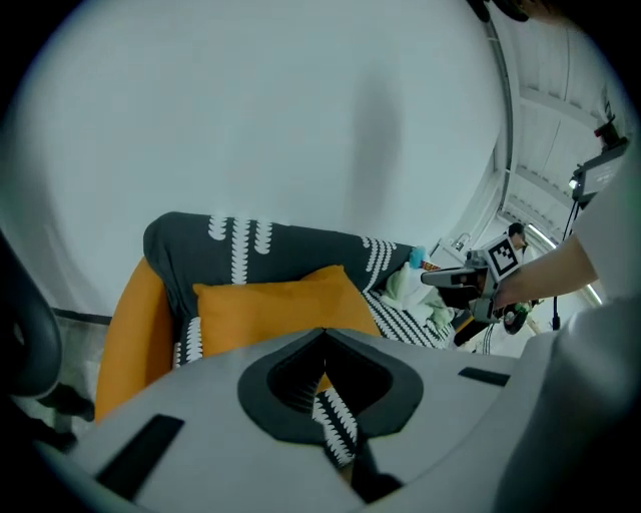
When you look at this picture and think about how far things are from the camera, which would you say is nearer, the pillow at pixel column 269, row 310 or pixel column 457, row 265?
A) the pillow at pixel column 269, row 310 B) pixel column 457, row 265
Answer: A)
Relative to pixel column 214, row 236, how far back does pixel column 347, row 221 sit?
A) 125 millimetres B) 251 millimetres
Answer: B)
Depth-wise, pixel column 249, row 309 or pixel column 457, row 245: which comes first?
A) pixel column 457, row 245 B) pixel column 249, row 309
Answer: B)
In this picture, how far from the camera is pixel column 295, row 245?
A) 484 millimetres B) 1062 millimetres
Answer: A)
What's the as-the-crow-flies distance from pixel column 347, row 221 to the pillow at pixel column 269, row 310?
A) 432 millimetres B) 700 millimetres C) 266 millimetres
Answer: A)
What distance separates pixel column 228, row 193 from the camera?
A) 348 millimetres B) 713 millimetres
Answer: A)
